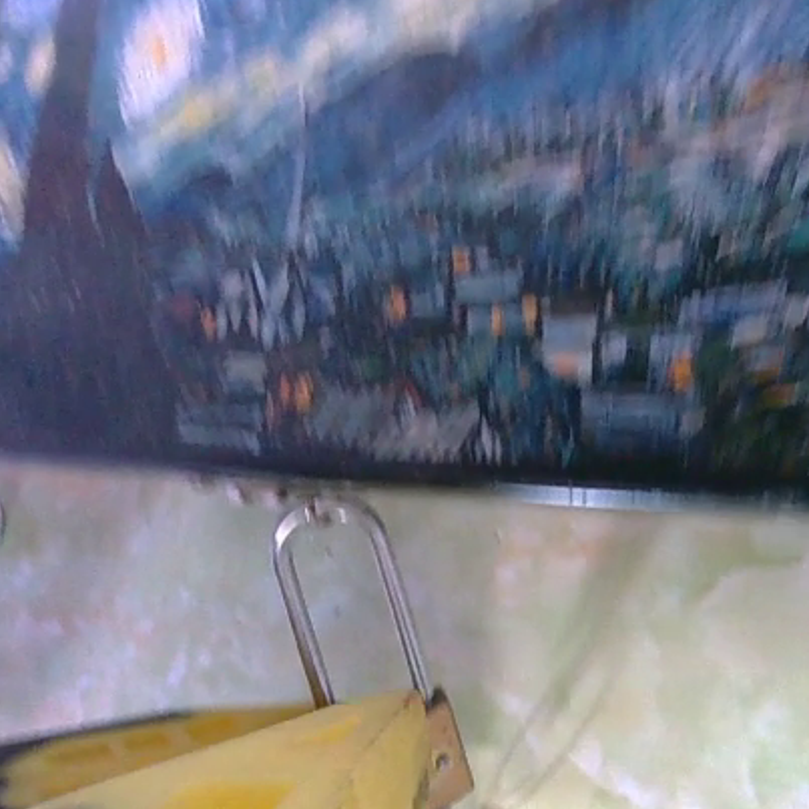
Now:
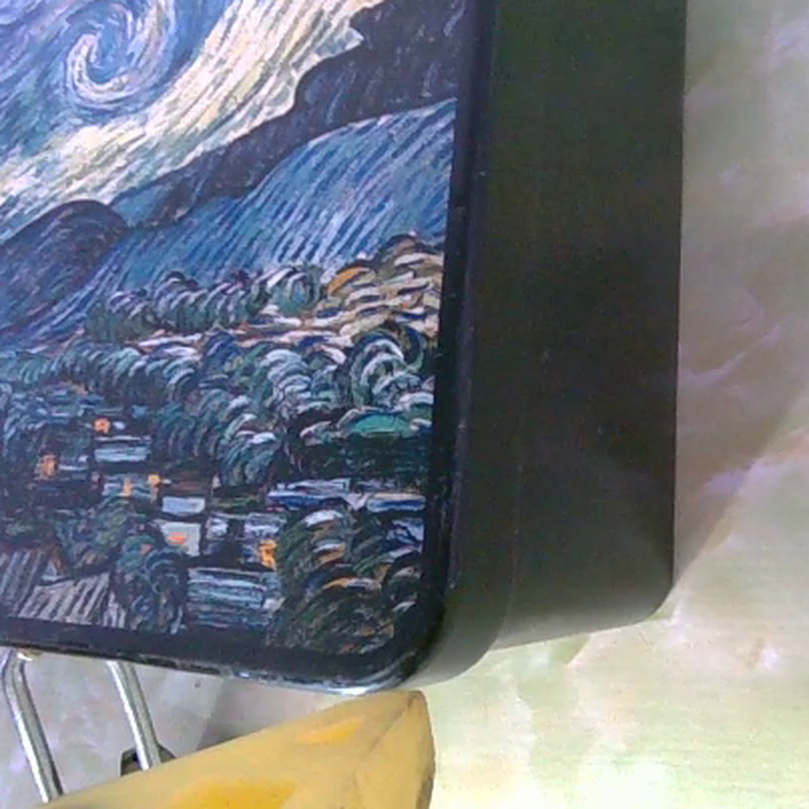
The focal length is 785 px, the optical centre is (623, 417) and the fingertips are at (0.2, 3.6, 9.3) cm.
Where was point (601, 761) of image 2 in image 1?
[728, 701]
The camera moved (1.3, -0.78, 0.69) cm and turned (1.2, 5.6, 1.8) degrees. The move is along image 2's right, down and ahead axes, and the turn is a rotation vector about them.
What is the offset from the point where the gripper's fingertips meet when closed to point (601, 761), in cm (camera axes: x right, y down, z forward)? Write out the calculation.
Same point in image 1: (728, 701)
Lens distortion: small
Corrected for the turn = (728, 701) rotated by (-1.2, -5.6, -1.8) degrees = (660, 715)
Shift in x = 660 - 601 = 59 px
Pixels from centre = 660 - 623 = 37 px
Depth = (focal length · move right - pixels from centre · move ahead) / shift = (785 · 1.3 - 37 · 0.69) / 59 = (1020.5 - 25.53) / 59 = 994.97 / 59 = 16.9 cm
Right of the camera = (x - centre x) · depth / focal length = (601 - 623) · 16.9 / 785 = -0.5 cm
Down from the camera = (y - centre y) · depth / focal length = (761 - 417) · 16.9 / 785 = 7.4 cm
Offset = (right, down, depth) - fingertips = (-0.5, 7.4, 16.9) - (0.2, 3.6, 9.3) = (-0.7, 3.8, 7.6) cm
Between the fingers? no
